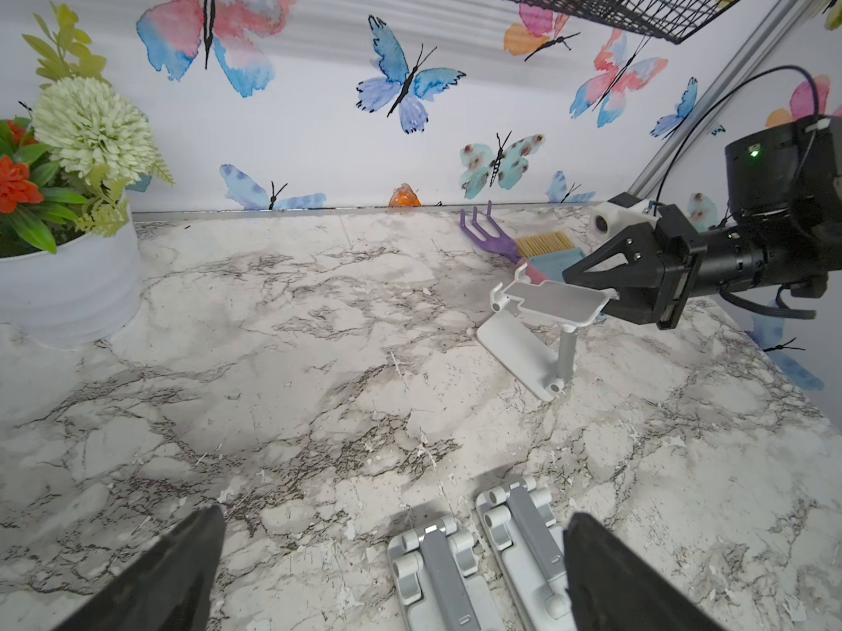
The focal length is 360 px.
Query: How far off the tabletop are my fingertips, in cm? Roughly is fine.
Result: The drop is 22 cm.
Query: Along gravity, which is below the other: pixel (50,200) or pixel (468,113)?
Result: Pixel (468,113) is lower.
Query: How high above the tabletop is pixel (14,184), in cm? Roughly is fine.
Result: It's 15 cm up.
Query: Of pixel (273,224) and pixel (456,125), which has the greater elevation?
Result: Pixel (456,125) is higher.
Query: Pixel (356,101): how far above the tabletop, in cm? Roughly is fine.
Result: It's 12 cm up.
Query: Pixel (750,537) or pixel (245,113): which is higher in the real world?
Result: Pixel (245,113) is higher.
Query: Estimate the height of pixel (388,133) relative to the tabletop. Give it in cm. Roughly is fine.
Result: Its height is 9 cm.
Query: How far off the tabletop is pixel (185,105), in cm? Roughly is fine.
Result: It's 11 cm up.
